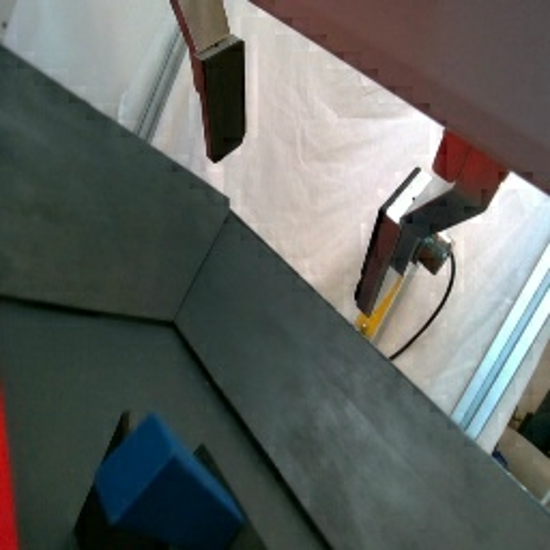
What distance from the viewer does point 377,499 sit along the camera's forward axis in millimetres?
379

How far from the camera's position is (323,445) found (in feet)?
1.354

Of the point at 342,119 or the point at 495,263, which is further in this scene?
the point at 342,119

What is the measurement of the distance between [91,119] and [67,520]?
36.4 centimetres

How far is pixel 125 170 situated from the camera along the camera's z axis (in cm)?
47.2

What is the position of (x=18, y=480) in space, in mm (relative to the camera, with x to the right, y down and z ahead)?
(-170, 103, 226)

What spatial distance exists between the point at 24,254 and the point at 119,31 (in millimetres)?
714

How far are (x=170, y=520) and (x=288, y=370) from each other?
308 millimetres

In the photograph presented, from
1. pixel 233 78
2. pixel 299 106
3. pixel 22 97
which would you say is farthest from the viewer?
pixel 299 106

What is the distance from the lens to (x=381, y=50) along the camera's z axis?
68 millimetres

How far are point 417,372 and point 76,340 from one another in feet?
1.628

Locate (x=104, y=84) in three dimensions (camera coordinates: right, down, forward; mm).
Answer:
(-440, -387, 893)

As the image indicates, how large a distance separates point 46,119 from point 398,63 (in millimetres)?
444

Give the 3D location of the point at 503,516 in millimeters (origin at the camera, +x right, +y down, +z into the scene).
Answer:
(261, 199, 369)

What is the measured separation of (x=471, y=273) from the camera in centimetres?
53.0

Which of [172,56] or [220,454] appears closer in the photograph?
[220,454]

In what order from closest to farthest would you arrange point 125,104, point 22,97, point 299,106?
point 22,97 < point 299,106 < point 125,104

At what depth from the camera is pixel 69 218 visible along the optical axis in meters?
0.399

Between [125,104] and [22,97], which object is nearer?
[22,97]

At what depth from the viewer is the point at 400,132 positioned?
0.652 m

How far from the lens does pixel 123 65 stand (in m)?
0.909

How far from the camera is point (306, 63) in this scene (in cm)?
81.0

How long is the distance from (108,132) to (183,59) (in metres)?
0.599
